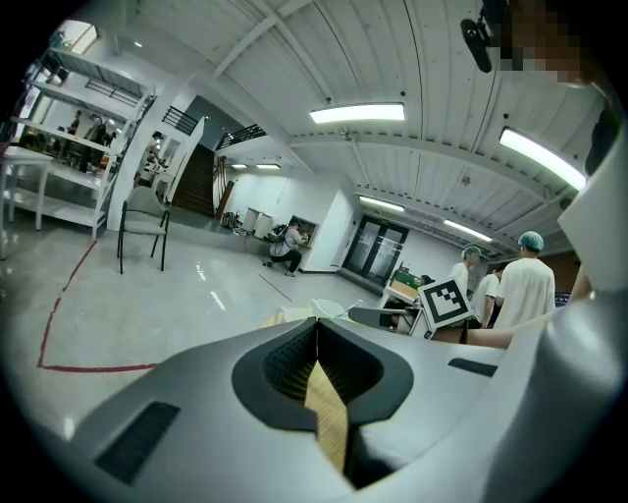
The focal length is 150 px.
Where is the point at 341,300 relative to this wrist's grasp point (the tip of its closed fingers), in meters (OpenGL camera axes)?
(0.600, -1.084, -3.149)

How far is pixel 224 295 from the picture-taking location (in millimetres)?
1589

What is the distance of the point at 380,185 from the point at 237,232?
411.8cm

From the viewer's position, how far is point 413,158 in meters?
2.155

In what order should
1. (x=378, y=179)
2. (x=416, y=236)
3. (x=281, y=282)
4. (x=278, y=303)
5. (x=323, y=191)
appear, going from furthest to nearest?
(x=416, y=236), (x=323, y=191), (x=378, y=179), (x=281, y=282), (x=278, y=303)

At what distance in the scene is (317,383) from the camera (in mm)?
241

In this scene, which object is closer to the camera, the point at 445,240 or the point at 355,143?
the point at 355,143

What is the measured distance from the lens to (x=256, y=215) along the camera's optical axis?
4.761 m

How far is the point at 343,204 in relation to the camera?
4309mm

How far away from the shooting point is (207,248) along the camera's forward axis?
8.526 ft

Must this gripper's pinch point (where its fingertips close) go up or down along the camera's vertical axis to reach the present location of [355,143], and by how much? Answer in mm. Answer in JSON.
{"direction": "up", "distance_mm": 1897}

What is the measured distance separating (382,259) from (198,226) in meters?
5.607

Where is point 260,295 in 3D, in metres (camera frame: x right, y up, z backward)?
(-0.786, -0.643, -2.005)

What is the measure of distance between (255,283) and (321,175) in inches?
138.98

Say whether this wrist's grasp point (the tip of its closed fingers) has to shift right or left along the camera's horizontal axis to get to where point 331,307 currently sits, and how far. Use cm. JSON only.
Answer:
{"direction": "right", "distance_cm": 4.1}

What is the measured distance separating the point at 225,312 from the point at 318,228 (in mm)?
3020

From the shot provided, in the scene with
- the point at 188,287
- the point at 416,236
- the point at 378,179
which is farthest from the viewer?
the point at 416,236

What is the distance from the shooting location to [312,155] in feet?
11.847

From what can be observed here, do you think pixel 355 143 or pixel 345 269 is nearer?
pixel 355 143

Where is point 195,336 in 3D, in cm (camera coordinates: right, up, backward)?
(-94.1, -67.9, -88.0)

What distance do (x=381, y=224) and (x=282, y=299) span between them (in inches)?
184.18

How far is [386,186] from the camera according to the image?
142.40 inches

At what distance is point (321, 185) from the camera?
13.377 ft

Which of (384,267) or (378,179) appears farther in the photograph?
(384,267)

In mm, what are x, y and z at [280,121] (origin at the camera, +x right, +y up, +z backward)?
(-765, 2811, -2573)

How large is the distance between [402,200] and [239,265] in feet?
14.201

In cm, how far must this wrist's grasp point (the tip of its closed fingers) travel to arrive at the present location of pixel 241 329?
151.6
